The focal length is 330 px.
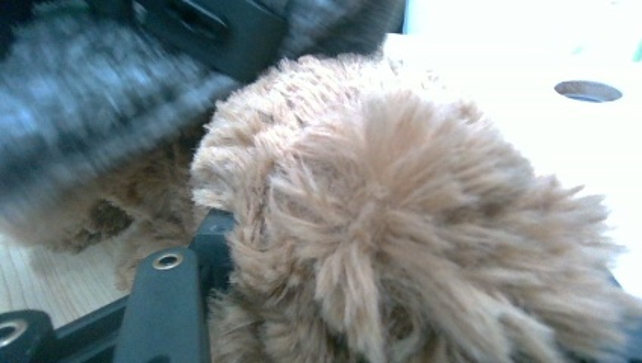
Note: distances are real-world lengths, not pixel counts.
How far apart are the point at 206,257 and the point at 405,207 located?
1.91 inches

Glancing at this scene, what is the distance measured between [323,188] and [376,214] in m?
0.013

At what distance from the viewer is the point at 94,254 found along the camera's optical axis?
0.201m

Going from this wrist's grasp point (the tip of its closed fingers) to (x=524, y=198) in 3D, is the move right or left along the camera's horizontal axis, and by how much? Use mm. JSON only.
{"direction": "right", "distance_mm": 34}

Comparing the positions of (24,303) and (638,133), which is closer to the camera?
(24,303)

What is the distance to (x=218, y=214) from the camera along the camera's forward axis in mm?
84

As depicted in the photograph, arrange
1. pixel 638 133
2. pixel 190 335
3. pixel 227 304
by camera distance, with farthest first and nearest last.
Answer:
pixel 638 133 > pixel 227 304 > pixel 190 335

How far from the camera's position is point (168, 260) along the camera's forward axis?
7.6 centimetres

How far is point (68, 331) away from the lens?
0.064m

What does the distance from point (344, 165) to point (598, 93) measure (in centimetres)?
33.1

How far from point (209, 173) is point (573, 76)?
1.218 feet

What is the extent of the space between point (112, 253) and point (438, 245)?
0.665ft

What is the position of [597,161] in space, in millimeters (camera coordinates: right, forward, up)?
(185, 218, 13)

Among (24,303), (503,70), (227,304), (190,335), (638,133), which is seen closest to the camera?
(190,335)

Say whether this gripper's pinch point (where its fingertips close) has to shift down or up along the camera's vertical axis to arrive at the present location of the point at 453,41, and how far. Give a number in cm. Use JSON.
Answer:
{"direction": "up", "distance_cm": 19.0}

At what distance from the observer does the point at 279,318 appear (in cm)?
7.0

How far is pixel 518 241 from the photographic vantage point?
0.213 feet

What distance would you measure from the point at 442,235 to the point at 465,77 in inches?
12.77

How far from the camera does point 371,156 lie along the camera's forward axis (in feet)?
0.237

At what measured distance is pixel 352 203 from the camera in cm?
7.1

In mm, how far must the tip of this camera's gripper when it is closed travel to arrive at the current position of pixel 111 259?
163

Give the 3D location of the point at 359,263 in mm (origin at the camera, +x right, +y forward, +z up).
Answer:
(8, 67, -17)

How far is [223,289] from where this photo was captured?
0.259 feet

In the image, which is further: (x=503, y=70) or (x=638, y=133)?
(x=503, y=70)

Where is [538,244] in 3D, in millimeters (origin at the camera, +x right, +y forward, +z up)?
(43, 65, -13)

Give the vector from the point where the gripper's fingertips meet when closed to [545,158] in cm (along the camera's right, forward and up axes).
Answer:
(14.7, 11.4, 2.3)
